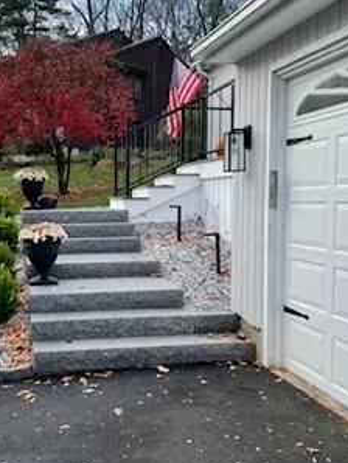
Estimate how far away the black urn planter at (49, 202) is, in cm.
761.3
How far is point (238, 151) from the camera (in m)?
4.418
